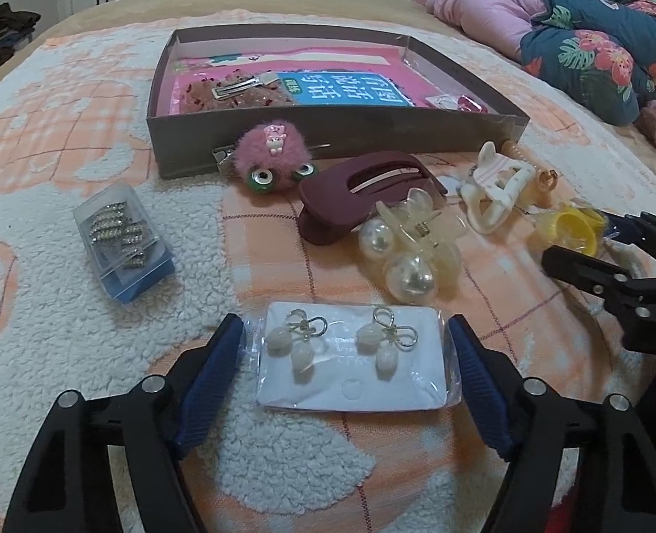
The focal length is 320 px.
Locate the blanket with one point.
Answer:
(54,241)

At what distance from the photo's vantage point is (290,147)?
5.91 inches

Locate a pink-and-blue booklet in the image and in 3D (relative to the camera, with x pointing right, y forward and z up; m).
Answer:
[343,89], at (0.013, 0.257, 0.157)

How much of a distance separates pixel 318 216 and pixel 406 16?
1.043m

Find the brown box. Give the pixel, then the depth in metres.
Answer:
(337,136), 0.182 metres

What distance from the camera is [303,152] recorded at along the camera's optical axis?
157 mm

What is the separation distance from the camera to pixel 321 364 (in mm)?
101

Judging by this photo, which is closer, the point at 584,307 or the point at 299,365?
the point at 299,365

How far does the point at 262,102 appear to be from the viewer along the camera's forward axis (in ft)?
0.579

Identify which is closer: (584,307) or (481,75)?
(584,307)

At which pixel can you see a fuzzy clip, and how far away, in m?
(233, 92), 0.178 m

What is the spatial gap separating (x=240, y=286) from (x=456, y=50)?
648 millimetres

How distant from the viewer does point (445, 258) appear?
0.125m

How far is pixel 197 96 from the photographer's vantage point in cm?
19.1

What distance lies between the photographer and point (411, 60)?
350 mm

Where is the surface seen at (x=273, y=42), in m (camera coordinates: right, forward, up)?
(-0.065, 0.301, 0.252)

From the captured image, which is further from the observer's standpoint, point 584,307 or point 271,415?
point 584,307

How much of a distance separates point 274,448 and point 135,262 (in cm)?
8.2

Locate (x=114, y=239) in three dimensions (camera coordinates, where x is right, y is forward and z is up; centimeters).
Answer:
(-8.3, 10.6, 0.9)

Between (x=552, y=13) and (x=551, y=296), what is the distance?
875mm

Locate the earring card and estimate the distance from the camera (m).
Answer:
(351,359), 0.102 m

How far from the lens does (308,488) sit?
0.085 meters
